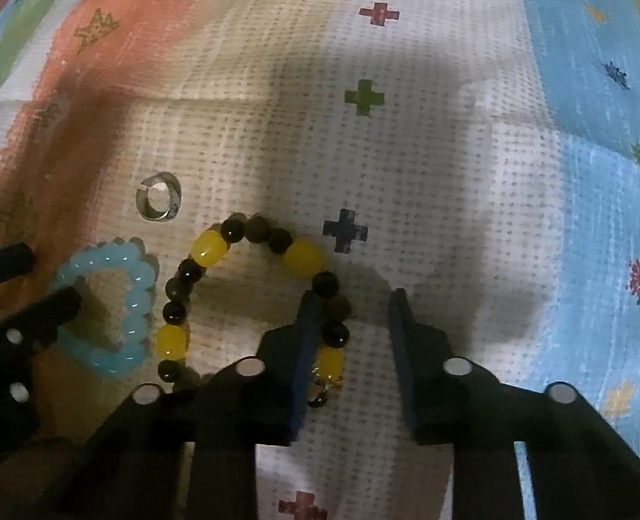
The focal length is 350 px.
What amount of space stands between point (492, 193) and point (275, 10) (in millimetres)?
143

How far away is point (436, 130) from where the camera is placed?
12.6 cm

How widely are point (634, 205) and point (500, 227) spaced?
79mm

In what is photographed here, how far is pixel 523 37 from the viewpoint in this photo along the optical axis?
5.10 inches

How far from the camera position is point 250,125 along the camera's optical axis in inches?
5.38

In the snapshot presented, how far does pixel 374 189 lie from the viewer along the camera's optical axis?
127 millimetres

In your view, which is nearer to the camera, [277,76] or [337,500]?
[337,500]

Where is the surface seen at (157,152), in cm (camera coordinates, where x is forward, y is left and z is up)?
(14.1, 7.5, 4.6)

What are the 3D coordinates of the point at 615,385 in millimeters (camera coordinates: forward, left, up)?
(104, -126, -61)

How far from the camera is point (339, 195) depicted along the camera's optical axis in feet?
0.422

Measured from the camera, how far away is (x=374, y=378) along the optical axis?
4.63 inches

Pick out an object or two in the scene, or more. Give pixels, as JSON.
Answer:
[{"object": "light blue bead bracelet", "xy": [137, 296]}, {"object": "silver ring", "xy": [173, 196]}, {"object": "yellow-and-dark bead bracelet", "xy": [208, 246]}]

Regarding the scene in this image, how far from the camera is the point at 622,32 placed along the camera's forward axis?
12.5 cm

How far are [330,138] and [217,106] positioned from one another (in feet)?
0.181

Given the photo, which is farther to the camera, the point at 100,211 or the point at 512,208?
the point at 100,211

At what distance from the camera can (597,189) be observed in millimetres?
112

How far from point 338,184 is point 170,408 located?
96 millimetres

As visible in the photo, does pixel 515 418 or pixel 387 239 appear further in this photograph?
pixel 387 239
